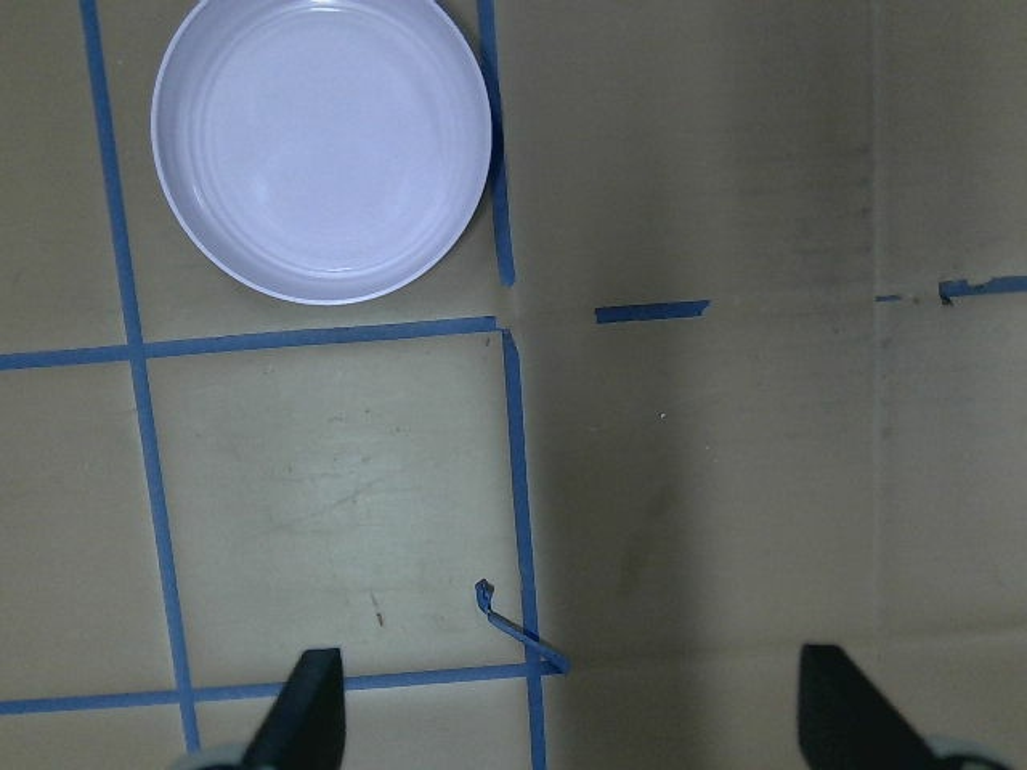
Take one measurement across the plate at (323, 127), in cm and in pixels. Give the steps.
True size ~ 19.8 cm
Edge pixels: (153, 152), (490, 152)
Size in pixels = 490 - 153 = 337 px
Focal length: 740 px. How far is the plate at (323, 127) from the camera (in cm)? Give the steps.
Depth = focal length * true size / size in pixels = 740 * 19.8 / 337 = 43.5 cm
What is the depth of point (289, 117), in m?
0.45
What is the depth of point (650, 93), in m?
0.46
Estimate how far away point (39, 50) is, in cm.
44.9
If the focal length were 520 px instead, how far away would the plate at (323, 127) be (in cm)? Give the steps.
Depth = focal length * true size / size in pixels = 520 * 19.8 / 337 = 30.6 cm
